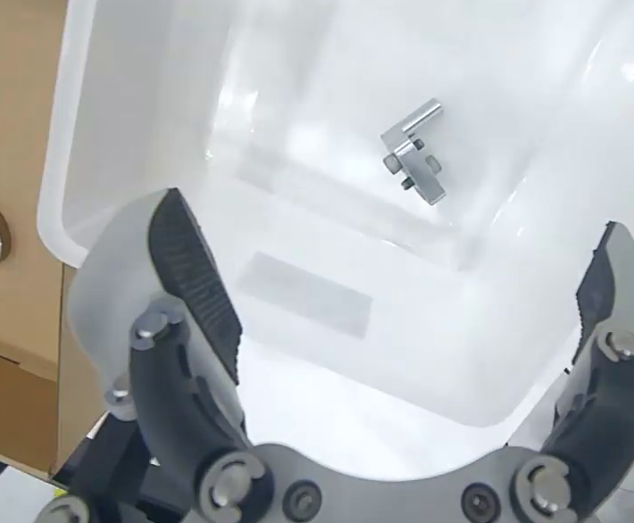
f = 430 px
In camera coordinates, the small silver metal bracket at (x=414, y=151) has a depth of 20.2 cm.
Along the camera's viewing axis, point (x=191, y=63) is 20.5 cm out.
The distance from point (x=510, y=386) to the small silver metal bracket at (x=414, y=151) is 11.4 cm.
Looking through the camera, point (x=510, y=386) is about 17.6 cm away.
